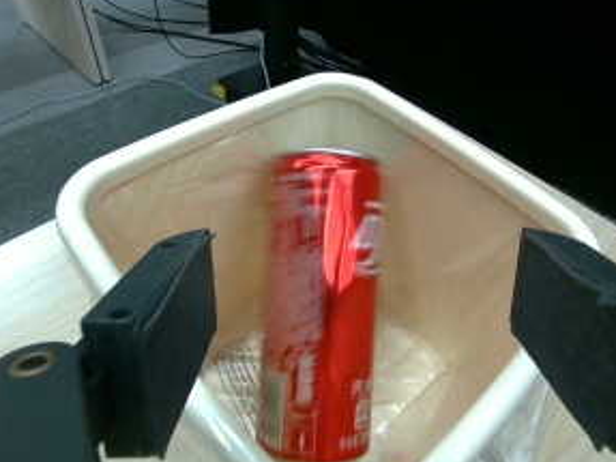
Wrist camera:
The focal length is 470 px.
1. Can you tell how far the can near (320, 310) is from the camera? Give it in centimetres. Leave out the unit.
20.1
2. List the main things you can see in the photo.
red can, lined bin, gripper jaws, cables, carpet
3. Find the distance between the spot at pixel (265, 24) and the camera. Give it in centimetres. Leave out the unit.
138.2
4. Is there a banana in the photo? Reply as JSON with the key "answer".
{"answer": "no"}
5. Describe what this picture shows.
A red drink can is held above or inside a cream-colored bin with a plastic liner, with dark gripper jaws at either side and cables on the floor behind.
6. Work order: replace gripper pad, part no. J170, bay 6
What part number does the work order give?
J170
